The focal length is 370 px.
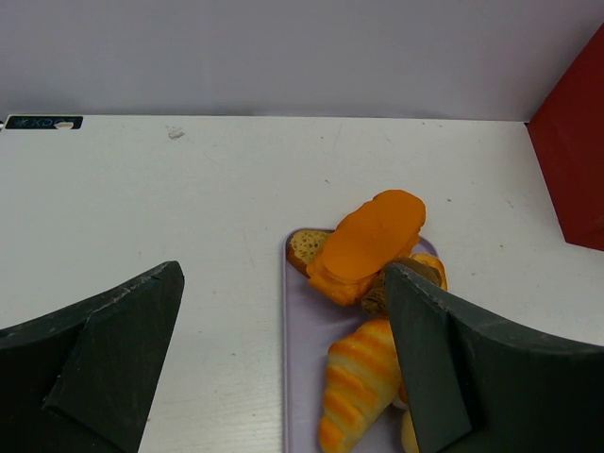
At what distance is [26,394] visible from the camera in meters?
0.064

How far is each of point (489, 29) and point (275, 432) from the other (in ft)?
2.262

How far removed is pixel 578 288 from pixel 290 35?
57.9 cm

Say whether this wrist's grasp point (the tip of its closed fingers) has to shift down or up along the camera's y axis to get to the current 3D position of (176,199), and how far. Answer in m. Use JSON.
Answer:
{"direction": "up", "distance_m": 0.061}

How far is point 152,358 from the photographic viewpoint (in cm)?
12.0

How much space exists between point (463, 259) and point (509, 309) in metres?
0.089

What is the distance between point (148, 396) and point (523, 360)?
10.6cm

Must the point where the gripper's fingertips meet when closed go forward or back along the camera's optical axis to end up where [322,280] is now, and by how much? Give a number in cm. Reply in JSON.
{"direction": "forward", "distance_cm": 27.6}

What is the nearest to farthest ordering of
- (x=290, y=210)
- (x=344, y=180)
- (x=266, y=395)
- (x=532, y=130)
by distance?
(x=266, y=395) < (x=290, y=210) < (x=344, y=180) < (x=532, y=130)

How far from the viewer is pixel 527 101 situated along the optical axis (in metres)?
0.750

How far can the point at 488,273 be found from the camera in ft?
1.750

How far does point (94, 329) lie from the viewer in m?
0.086

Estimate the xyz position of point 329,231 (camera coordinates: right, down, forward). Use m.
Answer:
(0.049, 0.002, 0.523)

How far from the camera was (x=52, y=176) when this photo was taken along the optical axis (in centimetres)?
54.0

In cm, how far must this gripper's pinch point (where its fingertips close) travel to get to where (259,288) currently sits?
32.9

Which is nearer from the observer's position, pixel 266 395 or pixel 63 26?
pixel 266 395

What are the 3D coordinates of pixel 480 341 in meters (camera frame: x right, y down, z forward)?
(0.038, 0.022, 0.074)

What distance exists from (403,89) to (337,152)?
185 mm

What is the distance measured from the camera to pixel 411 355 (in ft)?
0.386

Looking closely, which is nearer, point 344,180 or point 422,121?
point 344,180

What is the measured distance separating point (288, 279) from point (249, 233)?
0.090m

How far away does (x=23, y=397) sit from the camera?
63 millimetres

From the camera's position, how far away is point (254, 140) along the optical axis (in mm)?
640

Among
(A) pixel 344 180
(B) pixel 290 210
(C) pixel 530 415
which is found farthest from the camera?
(A) pixel 344 180

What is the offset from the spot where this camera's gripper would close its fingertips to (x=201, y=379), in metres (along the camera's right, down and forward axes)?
(-0.095, 0.144, 0.247)

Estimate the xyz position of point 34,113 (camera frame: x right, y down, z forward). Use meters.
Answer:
(-0.437, -0.195, 0.615)

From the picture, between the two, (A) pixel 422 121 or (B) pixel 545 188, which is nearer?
(B) pixel 545 188
